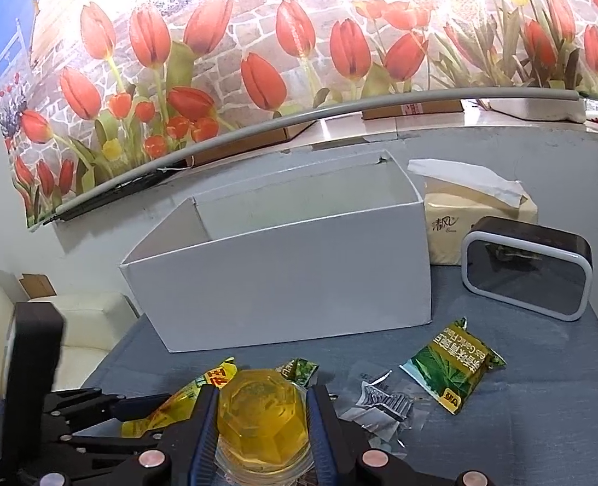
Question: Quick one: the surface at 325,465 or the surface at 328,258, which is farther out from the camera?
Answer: The more distant is the surface at 328,258.

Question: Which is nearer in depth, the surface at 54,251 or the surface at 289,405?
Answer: Should be the surface at 289,405.

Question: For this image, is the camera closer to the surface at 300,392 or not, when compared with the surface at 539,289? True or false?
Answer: true

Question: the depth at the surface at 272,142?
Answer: Maybe 25 inches.

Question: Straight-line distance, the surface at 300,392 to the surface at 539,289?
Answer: I get 11 inches.

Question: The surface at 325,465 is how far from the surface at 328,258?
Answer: The distance is about 8 inches.

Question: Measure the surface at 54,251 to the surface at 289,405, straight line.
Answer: I'd say 43 inches.

